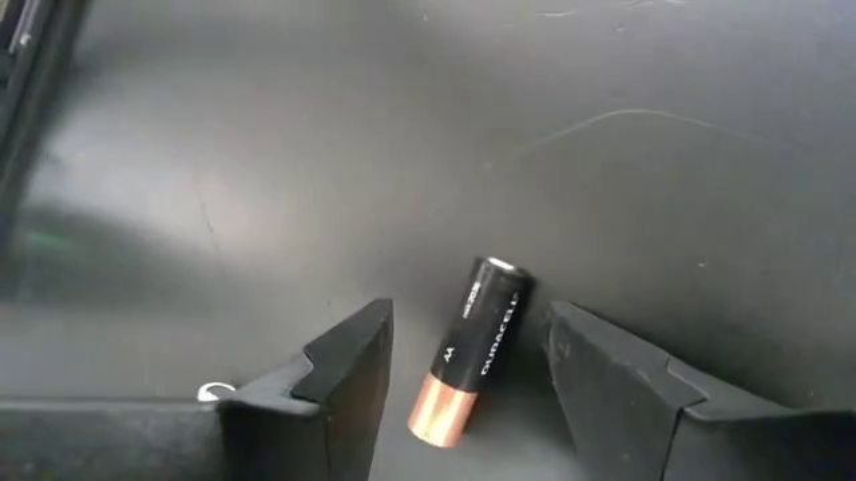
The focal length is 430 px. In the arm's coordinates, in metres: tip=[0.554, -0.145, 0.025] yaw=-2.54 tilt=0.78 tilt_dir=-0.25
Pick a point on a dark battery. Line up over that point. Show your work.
Dark battery: at (478, 350)
Where the gripper would land: (475, 320)
Error right in the image ≈ 0.001 m
Error up in the image ≈ -0.008 m
Image right, in the arm's axes = (cos(yaw), sin(yaw)) = (cos(-2.54), sin(-2.54)) = (-0.824, -0.566)
Image up, in the arm's axes = (-sin(yaw), cos(yaw)) = (0.566, -0.824)
Move = error right × image right + error up × image up = 0.001 × (-0.824, -0.566) + (-0.008) × (0.566, -0.824) = (-0.005, 0.006) m
Goal = tip + move = (0.554, -0.145) + (-0.005, 0.006) = (0.549, -0.139) m
Distance to move = √((-0.005)² + 0.006²) = 0.008 m
Lined up before the move (within 0.02 m)? 0.008 < 0.02, so yes
